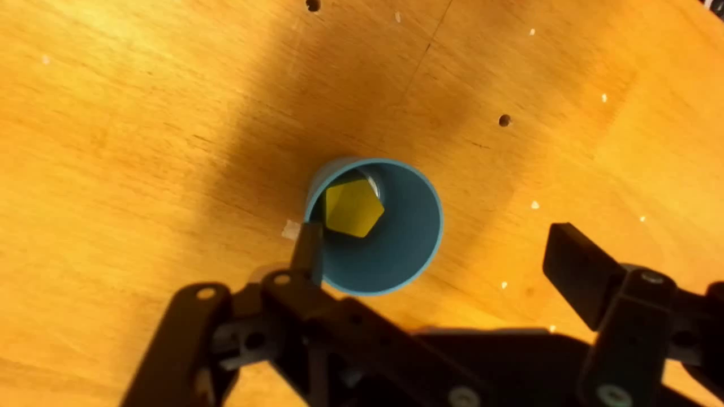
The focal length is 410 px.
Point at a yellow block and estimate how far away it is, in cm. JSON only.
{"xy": [354, 208], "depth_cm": 27.3}
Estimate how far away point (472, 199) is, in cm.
33.4
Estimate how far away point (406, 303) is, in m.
0.34
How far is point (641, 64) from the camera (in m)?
0.34
